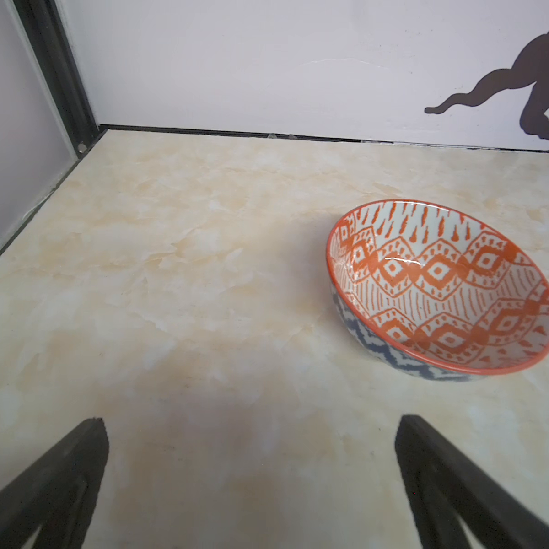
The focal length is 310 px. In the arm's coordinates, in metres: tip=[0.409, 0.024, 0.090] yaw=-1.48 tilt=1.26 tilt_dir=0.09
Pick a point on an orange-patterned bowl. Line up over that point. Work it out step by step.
Orange-patterned bowl: pixel (444, 298)
Going straight down, the gripper lands at: (245, 498)
Offset right in the image ≈ 0.136 m
Offset up in the image ≈ 0.099 m
Image right, in the arm's axes = (cos(yaw), sin(yaw)) = (cos(-1.48), sin(-1.48)) = (0.091, -0.996)
Image up, in the arm's axes = (-sin(yaw), cos(yaw)) = (0.996, 0.091)
Move = offset right * image right + offset up * image up = 0.136 * (0.091, -0.996) + 0.099 * (0.996, 0.091) = (0.111, -0.126) m
Target = tip + move = (0.409, 0.024) + (0.111, -0.126) = (0.520, -0.102) m
Length of the move = sqrt(0.111^2 + (-0.126)^2) = 0.168 m
Already lined up (within 0.02 m)? 0.168 >= 0.02, so no
